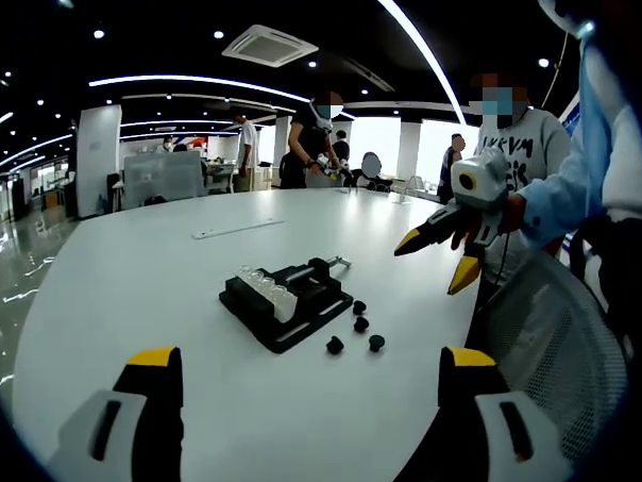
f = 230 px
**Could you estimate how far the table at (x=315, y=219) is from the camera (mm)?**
Its depth is about 749 millimeters.

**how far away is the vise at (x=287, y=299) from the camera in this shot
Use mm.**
Roughly 236 millimeters from the viewpoint.

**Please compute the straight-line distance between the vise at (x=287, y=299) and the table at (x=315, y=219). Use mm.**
About 531 millimeters, straight-line.

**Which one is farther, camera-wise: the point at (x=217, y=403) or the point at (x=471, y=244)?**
Probably the point at (x=471, y=244).

